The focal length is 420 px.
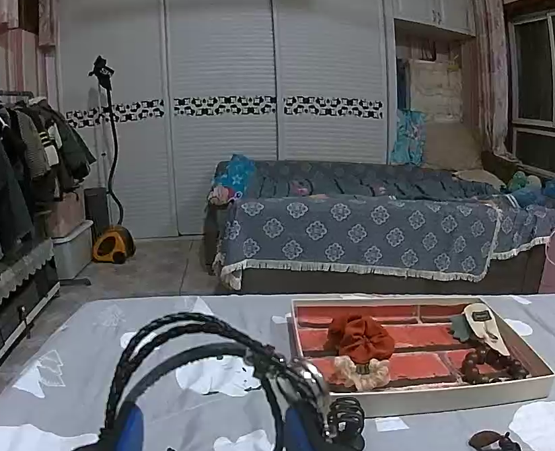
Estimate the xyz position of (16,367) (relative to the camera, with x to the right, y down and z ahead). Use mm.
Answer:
(-1246, 649, 1611)

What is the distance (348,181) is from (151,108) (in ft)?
5.813

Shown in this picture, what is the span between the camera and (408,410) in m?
0.405

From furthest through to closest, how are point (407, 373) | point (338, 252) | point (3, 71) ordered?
1. point (3, 71)
2. point (338, 252)
3. point (407, 373)

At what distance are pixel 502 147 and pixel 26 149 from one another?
363.8 cm

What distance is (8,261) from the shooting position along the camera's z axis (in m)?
1.837

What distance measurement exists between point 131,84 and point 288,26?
145.3 centimetres

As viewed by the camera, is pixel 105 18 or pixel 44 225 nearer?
pixel 44 225

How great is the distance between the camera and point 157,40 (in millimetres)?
3279

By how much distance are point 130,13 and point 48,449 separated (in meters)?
3.703

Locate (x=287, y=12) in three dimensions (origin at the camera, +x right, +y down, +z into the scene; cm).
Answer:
(15.4, -190.0, 334.3)

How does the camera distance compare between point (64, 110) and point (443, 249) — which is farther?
point (64, 110)

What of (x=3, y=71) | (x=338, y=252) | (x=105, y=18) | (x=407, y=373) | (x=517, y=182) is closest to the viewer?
(x=407, y=373)

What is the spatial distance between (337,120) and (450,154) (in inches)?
44.38

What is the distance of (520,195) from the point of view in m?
2.412

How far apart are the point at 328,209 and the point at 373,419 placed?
1.332 m

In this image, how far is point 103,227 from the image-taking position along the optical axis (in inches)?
125.06

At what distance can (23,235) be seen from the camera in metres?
1.699

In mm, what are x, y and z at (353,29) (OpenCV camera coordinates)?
(733, -1784, 3433)

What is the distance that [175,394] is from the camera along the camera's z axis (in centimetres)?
42.9

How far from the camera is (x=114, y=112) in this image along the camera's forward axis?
3.378 metres

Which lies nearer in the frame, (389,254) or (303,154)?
(389,254)

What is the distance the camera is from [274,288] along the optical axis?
1.733m
